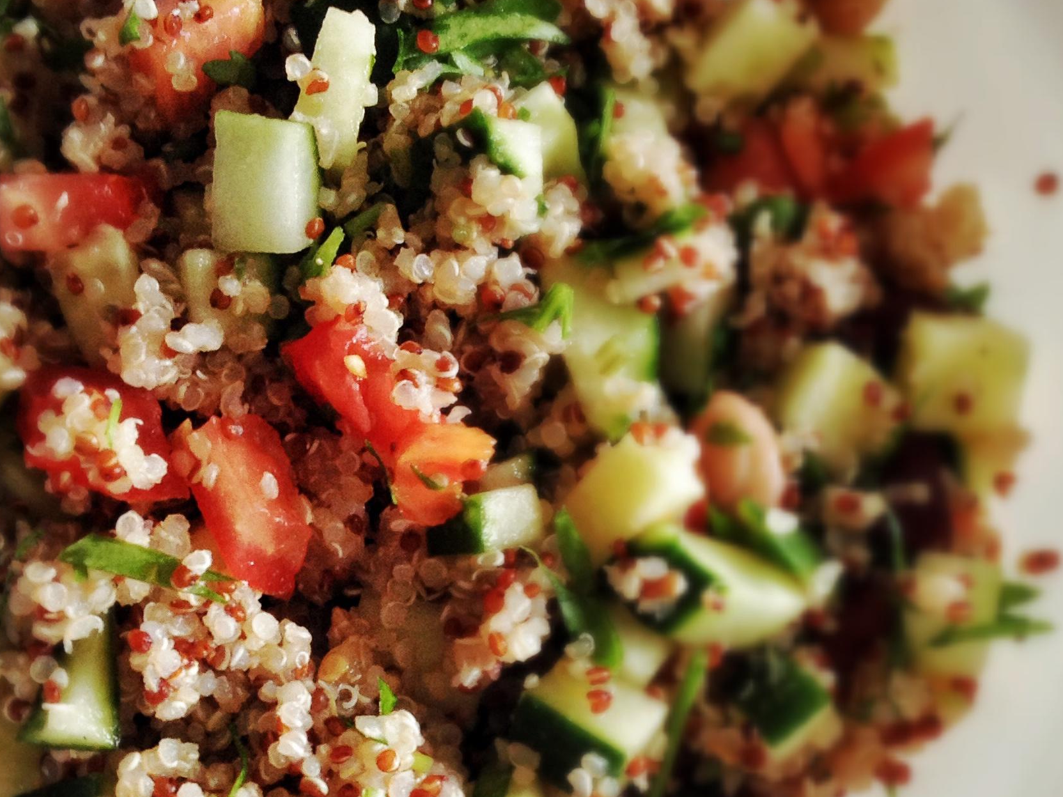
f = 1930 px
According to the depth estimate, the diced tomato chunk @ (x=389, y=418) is 198 millimetres from the camera.
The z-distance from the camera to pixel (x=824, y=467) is 217 millimetres.
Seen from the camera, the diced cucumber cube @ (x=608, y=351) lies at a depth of 208 millimetres.
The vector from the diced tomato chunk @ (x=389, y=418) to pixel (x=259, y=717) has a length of 33 millimetres.
